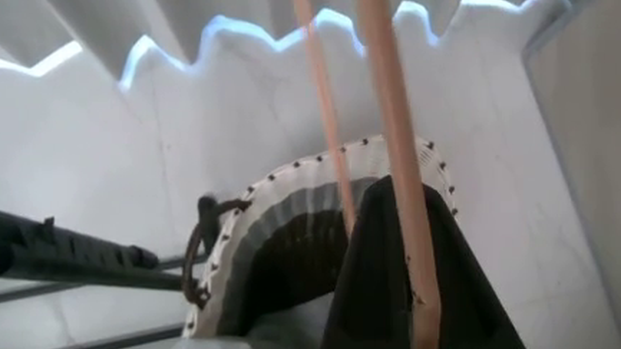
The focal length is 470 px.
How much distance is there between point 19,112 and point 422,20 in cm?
97.8

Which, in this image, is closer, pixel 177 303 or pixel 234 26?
pixel 177 303

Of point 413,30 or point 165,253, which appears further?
point 413,30

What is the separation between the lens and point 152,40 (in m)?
1.120

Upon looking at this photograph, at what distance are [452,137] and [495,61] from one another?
0.241 meters

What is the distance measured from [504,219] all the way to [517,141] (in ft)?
0.661

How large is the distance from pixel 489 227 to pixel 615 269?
0.974ft

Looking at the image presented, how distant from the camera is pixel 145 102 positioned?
3.734ft

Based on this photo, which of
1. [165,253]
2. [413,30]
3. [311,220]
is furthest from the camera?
[413,30]

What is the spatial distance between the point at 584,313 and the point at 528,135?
17.70 inches

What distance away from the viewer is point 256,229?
2.526 feet

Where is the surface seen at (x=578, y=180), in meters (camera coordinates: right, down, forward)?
(0.641, 0.012, 1.047)

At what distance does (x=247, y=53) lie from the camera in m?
1.166

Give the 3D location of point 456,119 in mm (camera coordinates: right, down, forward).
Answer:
(363, -135, 1129)

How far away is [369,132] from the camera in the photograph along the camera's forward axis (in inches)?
43.93

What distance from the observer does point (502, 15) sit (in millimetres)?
1198

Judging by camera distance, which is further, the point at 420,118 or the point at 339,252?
the point at 420,118

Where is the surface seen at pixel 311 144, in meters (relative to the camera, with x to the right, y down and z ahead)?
(0.007, -0.070, 1.112)

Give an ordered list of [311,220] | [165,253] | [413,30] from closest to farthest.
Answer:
[311,220] < [165,253] < [413,30]

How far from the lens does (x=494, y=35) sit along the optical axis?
118.4 centimetres

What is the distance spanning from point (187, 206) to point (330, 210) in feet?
1.182

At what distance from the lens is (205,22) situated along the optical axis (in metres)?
1.096

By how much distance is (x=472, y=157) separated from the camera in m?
1.104
